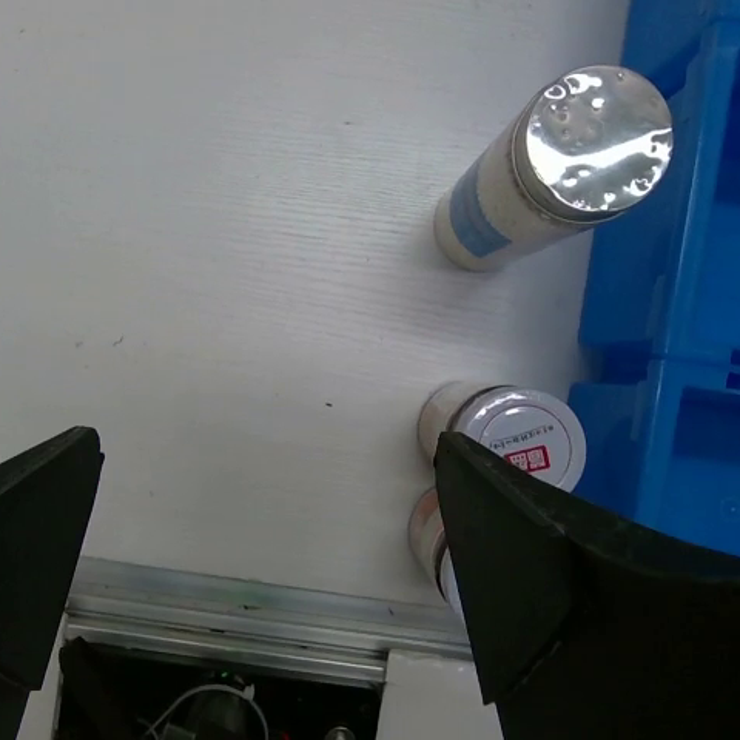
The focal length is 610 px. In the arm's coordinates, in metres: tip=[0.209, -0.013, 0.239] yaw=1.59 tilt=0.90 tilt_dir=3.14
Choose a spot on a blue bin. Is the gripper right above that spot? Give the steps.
Blue bin: pixel (689, 273)
Where the gripper would land: (271, 408)
Gap right in the picture ~ 0.186 m
Gap up in the picture ~ 0.063 m
Picture right, in the arm's axes = (cos(yaw), sin(yaw)) = (cos(1.59), sin(1.59)) = (-0.019, 1.000)
Picture up, in the arm's axes = (-sin(yaw), cos(yaw)) = (-1.000, -0.019)
Move = gap right * picture right + gap up * picture up = 0.186 * (-0.019, 1.000) + 0.063 * (-1.000, -0.019) = (-0.067, 0.185) m
Goal = tip + move = (0.209, -0.013) + (-0.067, 0.185) = (0.142, 0.172) m
Length of the move = sqrt((-0.067)**2 + 0.185**2) = 0.197 m
Lined up (within 0.02 m)? 0.197 >= 0.02, so no
